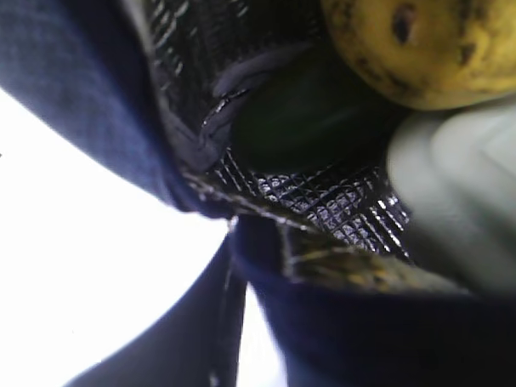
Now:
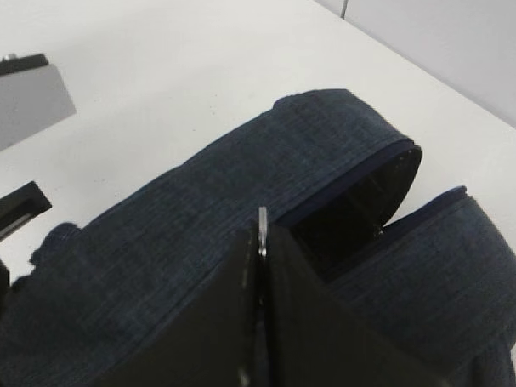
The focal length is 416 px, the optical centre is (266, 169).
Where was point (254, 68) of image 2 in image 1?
out of view
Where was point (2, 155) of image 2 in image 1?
out of view
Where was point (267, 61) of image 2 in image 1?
out of view
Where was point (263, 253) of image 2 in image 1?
on the gripper
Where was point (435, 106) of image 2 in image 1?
out of view
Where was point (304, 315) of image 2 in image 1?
on the gripper
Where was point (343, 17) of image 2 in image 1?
out of view
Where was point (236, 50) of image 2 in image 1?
out of view
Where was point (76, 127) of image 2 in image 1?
out of view
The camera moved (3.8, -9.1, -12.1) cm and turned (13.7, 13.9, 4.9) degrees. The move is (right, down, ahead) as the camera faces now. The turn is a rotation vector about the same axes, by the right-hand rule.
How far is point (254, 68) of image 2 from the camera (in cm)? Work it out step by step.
Same point in image 1: out of view, so can't triangulate
Depth by eye ≈ 49.5 cm
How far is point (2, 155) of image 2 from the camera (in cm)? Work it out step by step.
Same point in image 1: out of view, so can't triangulate
Depth by eye ≈ 41.8 cm
